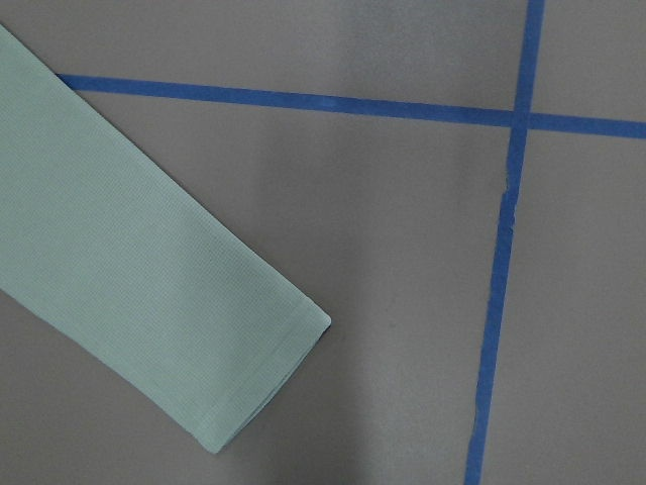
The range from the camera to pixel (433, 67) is 11.5 inches.
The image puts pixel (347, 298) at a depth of 12.1 inches.
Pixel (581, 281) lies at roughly 11.4 inches from the camera.
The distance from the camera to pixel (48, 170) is 12.8 inches.
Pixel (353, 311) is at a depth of 12.1 inches.
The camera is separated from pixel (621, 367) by 11.4 inches.
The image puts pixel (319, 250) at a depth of 12.1 inches.
